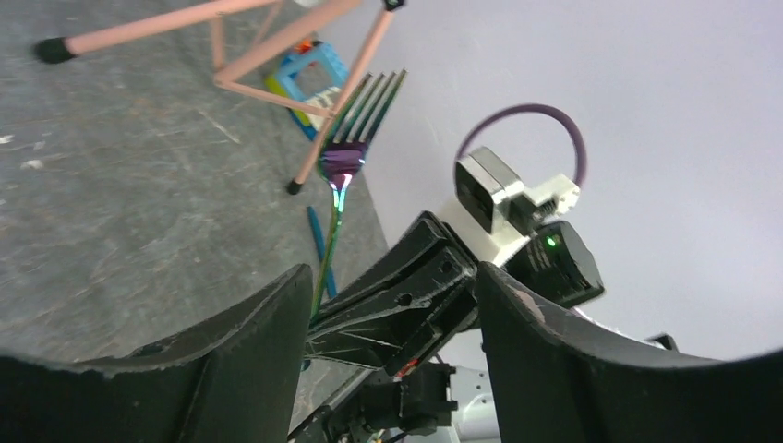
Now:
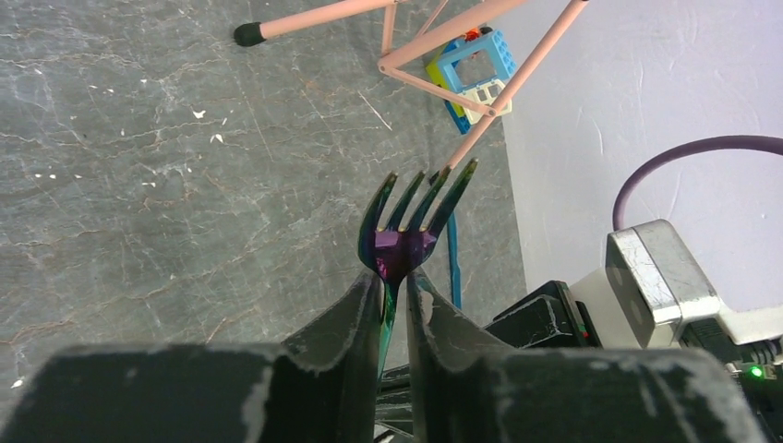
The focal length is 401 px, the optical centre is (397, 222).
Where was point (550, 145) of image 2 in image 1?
[395, 144]
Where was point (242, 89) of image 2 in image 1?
[56, 109]
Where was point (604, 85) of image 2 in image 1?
[428, 87]
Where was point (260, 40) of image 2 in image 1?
[69, 56]
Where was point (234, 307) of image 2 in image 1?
[88, 344]
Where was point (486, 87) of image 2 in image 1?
[325, 95]
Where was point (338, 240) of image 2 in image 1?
[200, 256]
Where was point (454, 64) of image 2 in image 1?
[292, 76]
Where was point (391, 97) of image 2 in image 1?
[233, 111]
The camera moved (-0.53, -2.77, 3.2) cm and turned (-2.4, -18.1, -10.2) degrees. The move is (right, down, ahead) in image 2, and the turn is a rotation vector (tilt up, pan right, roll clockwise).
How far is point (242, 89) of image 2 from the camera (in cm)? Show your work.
Match in image 1: (56, 109)
Lens distortion: small
Corrected for the turn = (56, 109) rotated by (2.4, 18.1, 10.2) degrees = (250, 72)
Disparity in y = 72 - 89 = -17 px
Pixels from centre = 72 - 222 = -150 px
Depth = (focal length · move down - pixels from centre · move ahead) / disparity = (401 · (-2.77) - (-150) · 3.2) / (-17) = (-1110.77 - (-480)) / (-17) = -630.77 / (-17) = 37.1 cm
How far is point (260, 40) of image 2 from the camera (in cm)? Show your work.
Match in image 1: (69, 56)
Lens distortion: small
Corrected for the turn = (69, 56) rotated by (2.4, 18.1, 10.2) degrees = (266, 27)
Disparity in y = 27 - 40 = -13 px
Pixels from centre = 27 - 222 = -195 px
Depth = (focal length · move down - pixels from centre · move ahead) / disparity = (401 · (-2.77) - (-195) · 3.2) / (-13) = (-1110.77 - (-624)) / (-13) = -486.77 / (-13) = 37.4 cm
